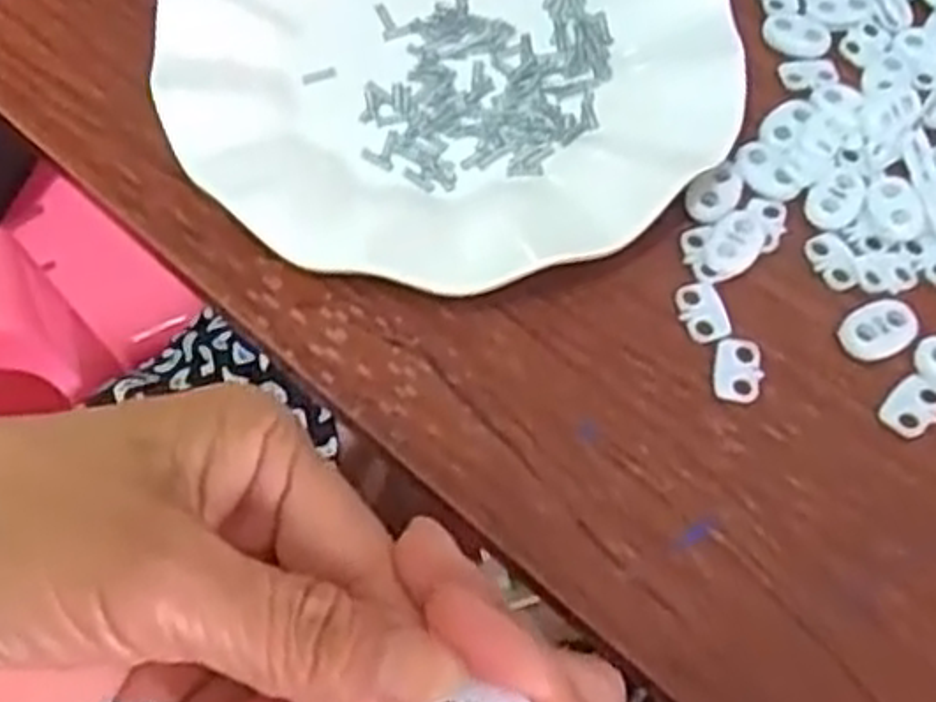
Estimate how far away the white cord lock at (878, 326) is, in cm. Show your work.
Edge pixels: (844, 350), (913, 312)
Physical size ~ 2.3 cm
Size in pixels = sqrt((913 - 844)**2 + (350 - 312)**2) = 79 px
Focal length ~ 1160 px
Depth = focal length * physical size / size in pixels = 1160 * 2.3 / 79 = 33.8 cm
